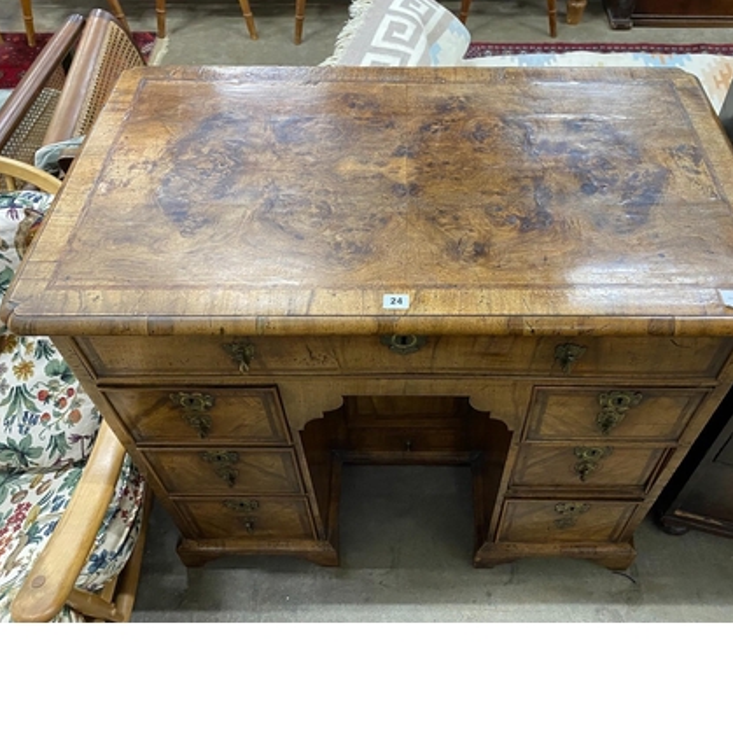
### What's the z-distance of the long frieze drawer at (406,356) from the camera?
Around 911 millimeters.

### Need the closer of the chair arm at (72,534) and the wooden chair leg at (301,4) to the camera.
The chair arm.

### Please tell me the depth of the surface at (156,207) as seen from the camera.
Around 931 millimeters.

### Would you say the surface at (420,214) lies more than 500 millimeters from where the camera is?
Yep.

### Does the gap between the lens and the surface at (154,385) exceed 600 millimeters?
Yep.

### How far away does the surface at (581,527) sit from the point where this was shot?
Around 1187 millimeters.

